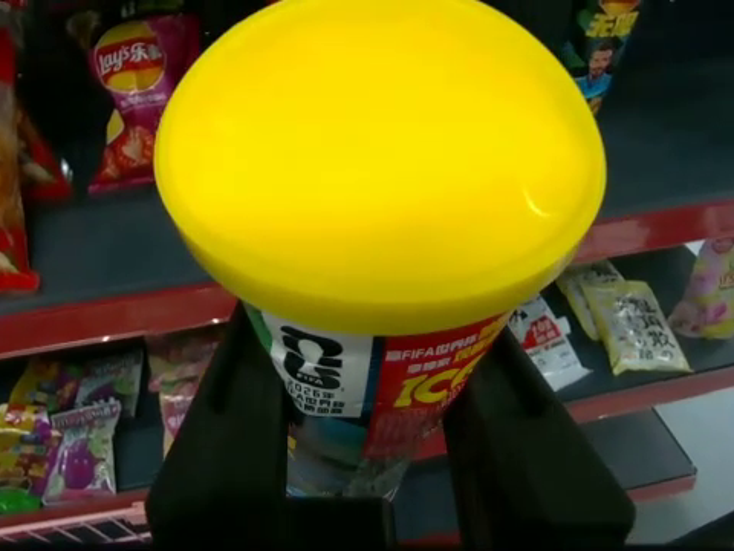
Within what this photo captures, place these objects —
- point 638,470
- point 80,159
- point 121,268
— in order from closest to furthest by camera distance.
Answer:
point 121,268 → point 80,159 → point 638,470

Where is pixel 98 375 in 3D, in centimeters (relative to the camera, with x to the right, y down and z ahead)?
(-46.8, 17.6, 81.8)

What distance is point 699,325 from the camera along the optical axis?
93.6 centimetres

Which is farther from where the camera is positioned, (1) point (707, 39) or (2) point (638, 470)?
(2) point (638, 470)

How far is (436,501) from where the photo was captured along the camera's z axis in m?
1.117

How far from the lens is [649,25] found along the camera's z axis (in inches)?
28.74

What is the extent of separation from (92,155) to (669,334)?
0.974 metres

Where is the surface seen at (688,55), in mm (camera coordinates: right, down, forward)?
(476, -327, 786)

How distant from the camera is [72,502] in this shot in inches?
26.54

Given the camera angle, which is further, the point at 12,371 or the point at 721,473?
the point at 721,473

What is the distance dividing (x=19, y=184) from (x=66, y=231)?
2.52 inches

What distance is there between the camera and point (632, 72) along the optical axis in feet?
2.462

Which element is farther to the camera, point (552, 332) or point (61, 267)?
point (552, 332)

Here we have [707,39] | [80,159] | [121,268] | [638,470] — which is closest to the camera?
[121,268]

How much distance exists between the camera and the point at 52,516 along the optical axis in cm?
66.5

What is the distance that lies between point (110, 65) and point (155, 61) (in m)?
0.046

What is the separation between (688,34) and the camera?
0.760m

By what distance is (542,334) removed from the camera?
0.889 metres

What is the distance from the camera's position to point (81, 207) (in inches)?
20.33

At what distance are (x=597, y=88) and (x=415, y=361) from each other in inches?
25.14

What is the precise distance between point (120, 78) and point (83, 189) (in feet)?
0.441

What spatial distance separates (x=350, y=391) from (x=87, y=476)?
796mm

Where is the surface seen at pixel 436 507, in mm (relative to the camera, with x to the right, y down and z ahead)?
(152, 517, 1107)
